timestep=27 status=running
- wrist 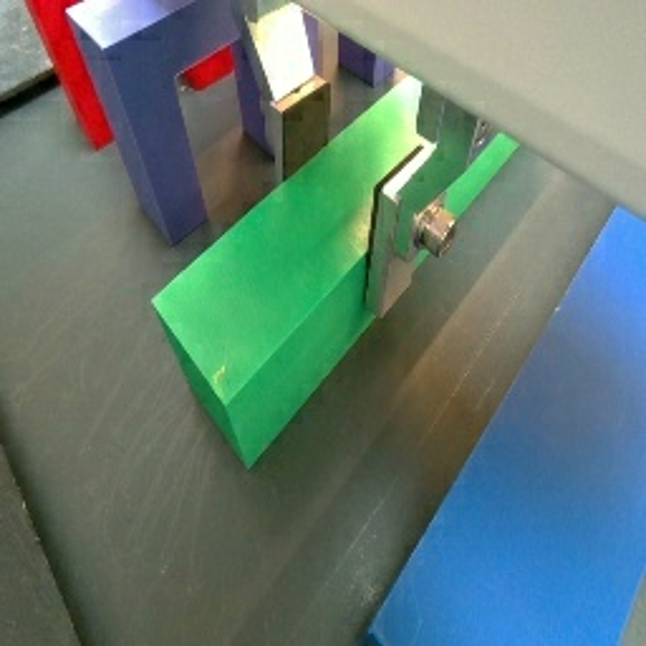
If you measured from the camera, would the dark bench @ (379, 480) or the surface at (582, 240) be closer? the dark bench @ (379, 480)
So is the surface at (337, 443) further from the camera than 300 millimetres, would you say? nope
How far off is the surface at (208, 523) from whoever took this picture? around 124 millimetres
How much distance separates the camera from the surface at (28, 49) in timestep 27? around 225 millimetres
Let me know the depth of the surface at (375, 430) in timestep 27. around 137 millimetres
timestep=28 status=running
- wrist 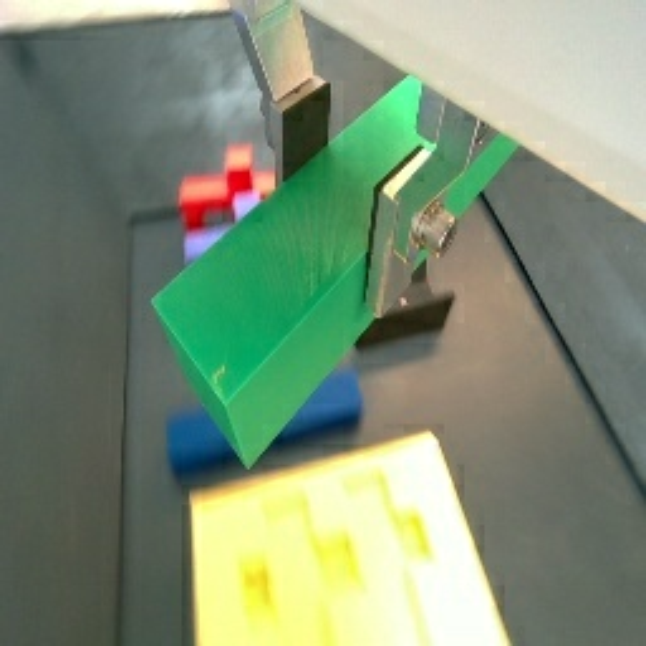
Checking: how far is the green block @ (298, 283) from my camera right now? around 134 millimetres
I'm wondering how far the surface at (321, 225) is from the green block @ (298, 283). around 22 millimetres
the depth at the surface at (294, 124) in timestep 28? around 153 millimetres
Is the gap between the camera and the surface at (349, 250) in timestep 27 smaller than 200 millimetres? yep
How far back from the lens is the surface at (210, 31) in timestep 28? around 568 millimetres
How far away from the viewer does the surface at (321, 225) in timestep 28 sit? around 146 millimetres
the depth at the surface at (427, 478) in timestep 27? around 129 millimetres
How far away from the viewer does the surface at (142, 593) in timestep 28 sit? around 355 millimetres
